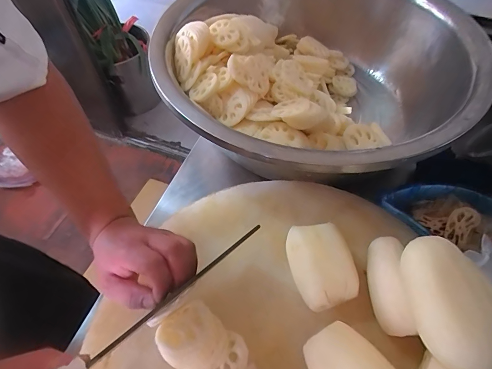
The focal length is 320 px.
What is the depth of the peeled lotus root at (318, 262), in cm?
39.5
